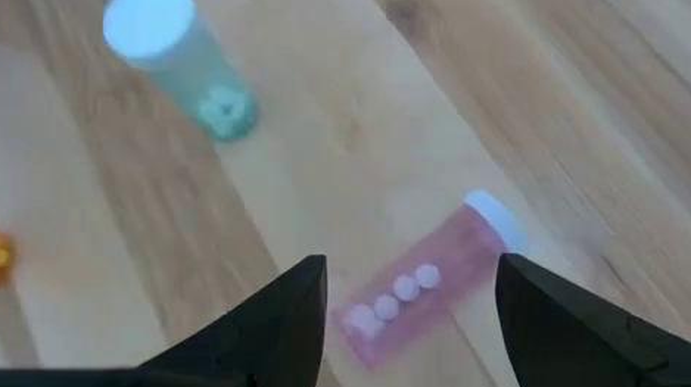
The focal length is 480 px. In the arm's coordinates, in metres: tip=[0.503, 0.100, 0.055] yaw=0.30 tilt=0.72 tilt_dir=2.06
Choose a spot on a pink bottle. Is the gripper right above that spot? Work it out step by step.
Pink bottle: pixel (410, 296)
Spot straight below the gripper: (427, 303)
Gap right in the image ≈ -0.006 m
Gap up in the image ≈ 0.002 m
Image right, in the arm's axes = (cos(yaw), sin(yaw)) = (cos(0.30), sin(0.30)) = (0.955, 0.296)
Image up, in the arm's axes = (-sin(yaw), cos(yaw)) = (-0.296, 0.955)
Move = gap right * image right + gap up * image up = -0.006 * (0.955, 0.296) + 0.002 * (-0.296, 0.955) = (-0.006, 0.000) m
New position = tip + move = (0.503, 0.100) + (-0.006, 0.000) = (0.497, 0.100) m
Distance to move = sqrt((-0.006)^2 + 0.000^2) = 0.006 m
Lined up (within 0.02 m)? 0.006 < 0.02, so yes
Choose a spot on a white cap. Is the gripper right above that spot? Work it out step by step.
White cap: pixel (151, 21)
Spot straight below the gripper: (427, 303)
Gap right in the image ≈ -0.070 m
Gap up in the image ≈ 0.070 m
Image right, in the arm's axes = (cos(yaw), sin(yaw)) = (cos(0.30), sin(0.30)) = (0.955, 0.296)
Image up, in the arm's axes = (-sin(yaw), cos(yaw)) = (-0.296, 0.955)
Move = gap right * image right + gap up * image up = -0.070 * (0.955, 0.296) + 0.070 * (-0.296, 0.955) = (-0.088, 0.046) m
New position = tip + move = (0.503, 0.100) + (-0.088, 0.046) = (0.415, 0.146) m
Distance to move = sqrt((-0.088)^2 + 0.046^2) = 0.099 m
Lined up (within 0.02 m)? 0.099 >= 0.02, so no
